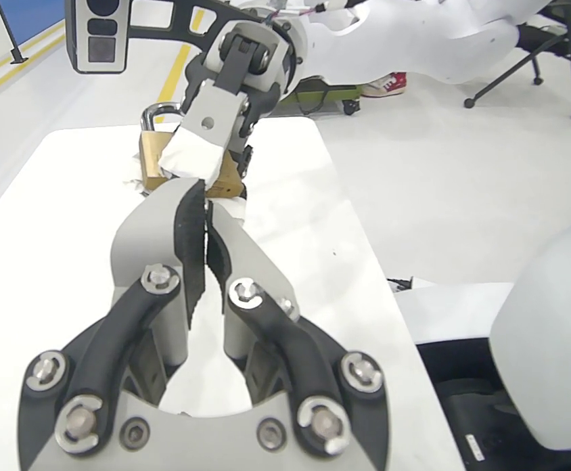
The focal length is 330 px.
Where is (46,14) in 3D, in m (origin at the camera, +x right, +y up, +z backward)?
(-2.520, 2.386, -2.771)

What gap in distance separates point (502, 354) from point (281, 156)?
41.5 centimetres

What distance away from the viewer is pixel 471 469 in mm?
608

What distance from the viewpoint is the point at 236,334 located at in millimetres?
88

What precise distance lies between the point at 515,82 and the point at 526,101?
301mm

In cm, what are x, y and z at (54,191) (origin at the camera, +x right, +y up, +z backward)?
(-39.4, 7.3, -48.3)

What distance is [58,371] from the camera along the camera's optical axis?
61mm

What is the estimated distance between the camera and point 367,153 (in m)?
1.769

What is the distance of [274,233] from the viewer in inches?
18.70

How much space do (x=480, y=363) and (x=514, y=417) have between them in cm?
9.9

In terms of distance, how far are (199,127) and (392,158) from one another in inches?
69.36

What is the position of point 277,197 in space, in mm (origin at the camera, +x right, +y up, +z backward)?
(-13, 60, -525)

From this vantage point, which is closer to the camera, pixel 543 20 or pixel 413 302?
pixel 413 302

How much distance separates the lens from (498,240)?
55.91 inches

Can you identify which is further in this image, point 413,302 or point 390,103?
point 390,103

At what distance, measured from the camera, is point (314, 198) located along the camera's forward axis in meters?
0.532

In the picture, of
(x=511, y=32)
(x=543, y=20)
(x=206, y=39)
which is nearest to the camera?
(x=206, y=39)

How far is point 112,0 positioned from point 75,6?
21 millimetres

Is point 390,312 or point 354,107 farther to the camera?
point 354,107

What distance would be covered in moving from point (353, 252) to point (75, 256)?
1.253 ft

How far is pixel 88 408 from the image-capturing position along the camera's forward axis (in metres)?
0.054

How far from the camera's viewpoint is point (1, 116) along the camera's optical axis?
1796 mm

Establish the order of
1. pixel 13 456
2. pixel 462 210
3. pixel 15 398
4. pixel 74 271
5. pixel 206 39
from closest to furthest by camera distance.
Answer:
1. pixel 206 39
2. pixel 13 456
3. pixel 15 398
4. pixel 74 271
5. pixel 462 210
